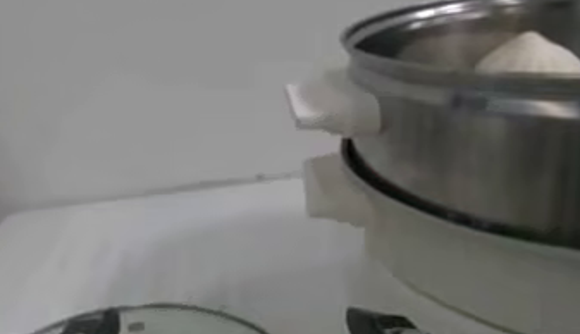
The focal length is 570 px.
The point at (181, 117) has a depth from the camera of 67.9 centimeters.
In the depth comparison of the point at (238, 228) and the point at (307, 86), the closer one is the point at (307, 86).
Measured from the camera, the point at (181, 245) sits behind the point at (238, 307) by 10.3 centimeters.
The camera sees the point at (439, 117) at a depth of 26.7 centimeters.
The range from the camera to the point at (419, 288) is 32.4 centimeters.
